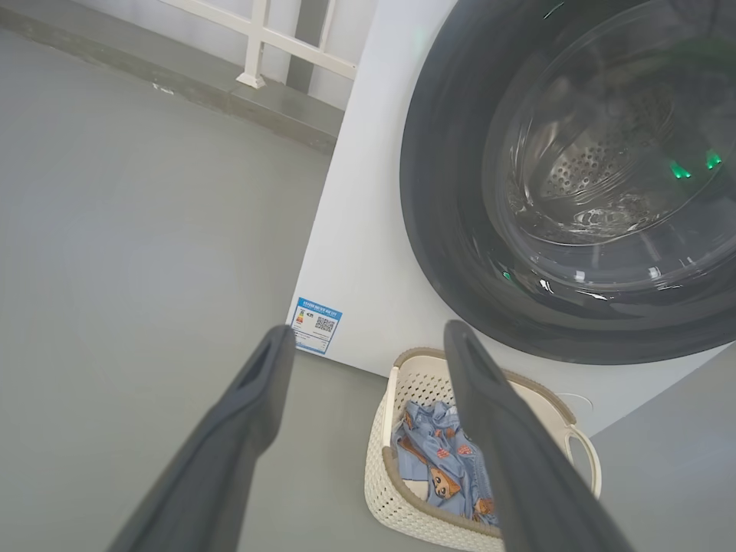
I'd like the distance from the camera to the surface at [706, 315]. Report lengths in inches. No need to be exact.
~16in

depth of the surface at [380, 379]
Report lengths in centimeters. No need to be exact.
~63cm

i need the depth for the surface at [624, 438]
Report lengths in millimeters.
~733mm

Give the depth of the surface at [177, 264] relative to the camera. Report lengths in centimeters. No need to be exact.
~66cm

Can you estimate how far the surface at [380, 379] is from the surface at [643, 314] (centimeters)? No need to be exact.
~38cm

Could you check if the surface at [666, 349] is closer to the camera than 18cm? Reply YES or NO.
NO

